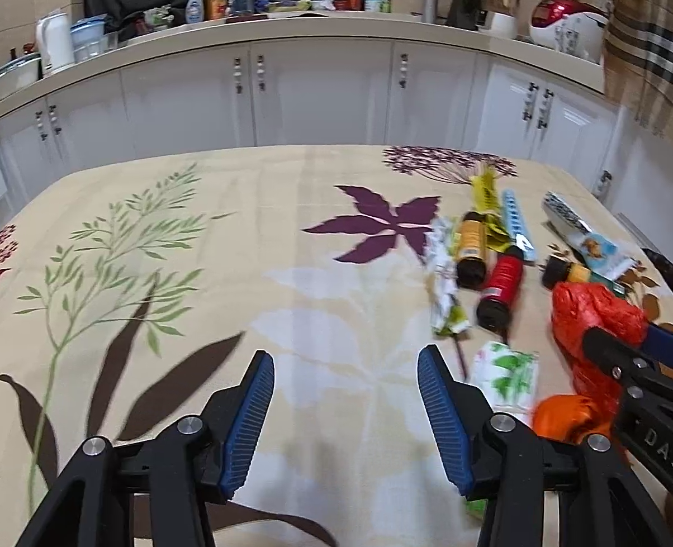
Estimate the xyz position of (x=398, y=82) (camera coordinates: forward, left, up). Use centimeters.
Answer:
(96.2, -19.4, 60.9)

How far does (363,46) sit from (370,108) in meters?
0.214

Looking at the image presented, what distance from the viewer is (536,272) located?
0.752 feet

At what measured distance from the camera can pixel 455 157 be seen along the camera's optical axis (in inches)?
14.91

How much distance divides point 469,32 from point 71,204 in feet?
3.708

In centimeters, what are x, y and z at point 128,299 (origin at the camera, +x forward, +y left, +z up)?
(20.6, 14.4, -1.8)

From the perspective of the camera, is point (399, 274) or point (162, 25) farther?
point (162, 25)

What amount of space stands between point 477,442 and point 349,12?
165.8 centimetres

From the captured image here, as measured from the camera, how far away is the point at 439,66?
0.928 meters

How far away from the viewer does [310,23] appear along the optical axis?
0.790 metres

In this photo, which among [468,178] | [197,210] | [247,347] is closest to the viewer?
[247,347]

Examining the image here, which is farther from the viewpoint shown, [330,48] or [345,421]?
[330,48]

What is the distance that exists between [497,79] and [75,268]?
3.877ft

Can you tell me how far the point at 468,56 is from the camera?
90.3 centimetres

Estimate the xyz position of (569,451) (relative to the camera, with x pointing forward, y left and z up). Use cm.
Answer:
(6.3, -5.9, -4.5)

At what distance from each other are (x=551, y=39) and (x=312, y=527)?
4.020 feet

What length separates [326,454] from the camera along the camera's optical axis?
0.138 m

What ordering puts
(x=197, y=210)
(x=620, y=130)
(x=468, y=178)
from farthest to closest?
1. (x=620, y=130)
2. (x=468, y=178)
3. (x=197, y=210)

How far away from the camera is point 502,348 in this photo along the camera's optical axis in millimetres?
153

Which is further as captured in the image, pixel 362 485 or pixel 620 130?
pixel 620 130

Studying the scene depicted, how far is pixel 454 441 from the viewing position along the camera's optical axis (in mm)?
75

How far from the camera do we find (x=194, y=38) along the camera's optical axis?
766 millimetres

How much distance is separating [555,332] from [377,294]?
0.375 ft
